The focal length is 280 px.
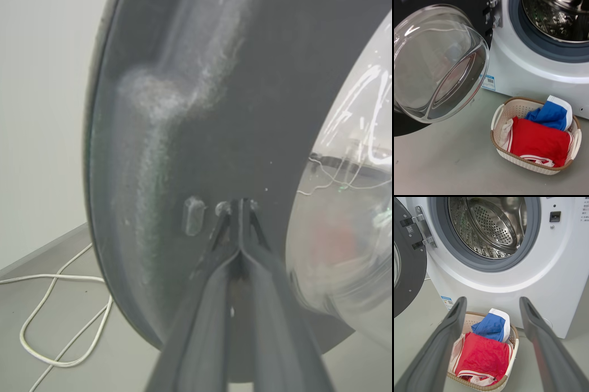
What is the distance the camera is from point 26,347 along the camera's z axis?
683 mm

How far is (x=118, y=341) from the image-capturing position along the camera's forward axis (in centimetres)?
65.9

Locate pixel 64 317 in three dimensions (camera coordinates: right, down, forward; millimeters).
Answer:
(-314, 293, 736)

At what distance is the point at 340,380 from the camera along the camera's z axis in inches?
19.23

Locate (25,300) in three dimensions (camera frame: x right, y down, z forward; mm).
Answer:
(-435, 269, 804)

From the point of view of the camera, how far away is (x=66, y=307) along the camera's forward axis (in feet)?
2.495

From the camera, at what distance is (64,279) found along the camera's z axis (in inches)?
33.12

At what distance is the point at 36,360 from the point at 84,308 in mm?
138

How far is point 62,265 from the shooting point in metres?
0.895

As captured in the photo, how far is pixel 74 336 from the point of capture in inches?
27.04

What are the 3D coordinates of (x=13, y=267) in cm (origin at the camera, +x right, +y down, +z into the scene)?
(-52.2, 20.7, 90.7)

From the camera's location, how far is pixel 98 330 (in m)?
0.690

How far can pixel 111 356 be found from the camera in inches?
24.90
